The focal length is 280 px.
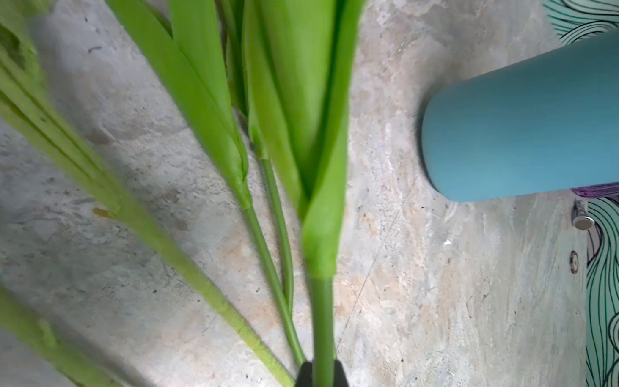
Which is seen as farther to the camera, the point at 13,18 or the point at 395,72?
the point at 395,72

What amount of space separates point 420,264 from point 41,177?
0.819ft

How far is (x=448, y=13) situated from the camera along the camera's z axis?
301mm

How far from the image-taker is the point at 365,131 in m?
0.218

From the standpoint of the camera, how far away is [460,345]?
10.78 inches

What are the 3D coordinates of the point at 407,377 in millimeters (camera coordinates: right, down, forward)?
(81, 143, 225)

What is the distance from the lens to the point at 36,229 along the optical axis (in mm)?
112

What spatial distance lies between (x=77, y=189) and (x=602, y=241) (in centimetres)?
89.6

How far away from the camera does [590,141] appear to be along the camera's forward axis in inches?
6.54

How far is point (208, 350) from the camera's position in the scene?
14.2 centimetres

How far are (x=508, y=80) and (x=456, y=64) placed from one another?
114 mm

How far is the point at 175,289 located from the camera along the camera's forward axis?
5.38 inches

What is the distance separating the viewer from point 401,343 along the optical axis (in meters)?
0.224

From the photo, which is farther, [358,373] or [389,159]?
[389,159]

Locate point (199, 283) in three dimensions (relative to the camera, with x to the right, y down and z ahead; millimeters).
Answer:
(-52, 40, 135)

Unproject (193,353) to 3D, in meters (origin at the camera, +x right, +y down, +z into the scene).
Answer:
(-0.056, 0.074, 0.138)

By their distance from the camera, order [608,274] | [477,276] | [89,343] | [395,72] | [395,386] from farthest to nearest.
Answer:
[608,274], [477,276], [395,72], [395,386], [89,343]

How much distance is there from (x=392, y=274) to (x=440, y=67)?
0.199 m

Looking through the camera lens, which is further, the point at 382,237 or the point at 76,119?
the point at 382,237

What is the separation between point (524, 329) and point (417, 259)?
10.20 inches

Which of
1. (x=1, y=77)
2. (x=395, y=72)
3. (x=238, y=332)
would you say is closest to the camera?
(x=1, y=77)

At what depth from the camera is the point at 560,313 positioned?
0.455m

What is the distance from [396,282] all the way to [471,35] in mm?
283
